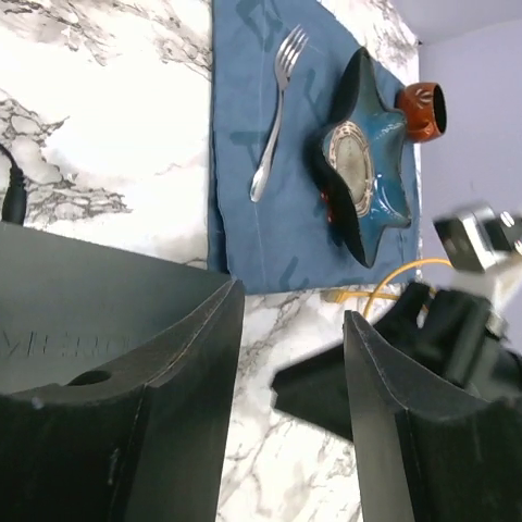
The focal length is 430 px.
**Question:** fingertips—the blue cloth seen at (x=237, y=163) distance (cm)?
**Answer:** 19.8 cm

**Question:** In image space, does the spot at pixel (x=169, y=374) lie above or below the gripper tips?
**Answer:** Below

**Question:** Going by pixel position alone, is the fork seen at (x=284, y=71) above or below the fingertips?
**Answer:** Above

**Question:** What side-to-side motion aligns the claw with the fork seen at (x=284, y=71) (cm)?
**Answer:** Left 1.6 cm

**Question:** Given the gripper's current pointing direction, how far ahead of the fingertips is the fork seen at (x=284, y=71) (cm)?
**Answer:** 28.3 cm

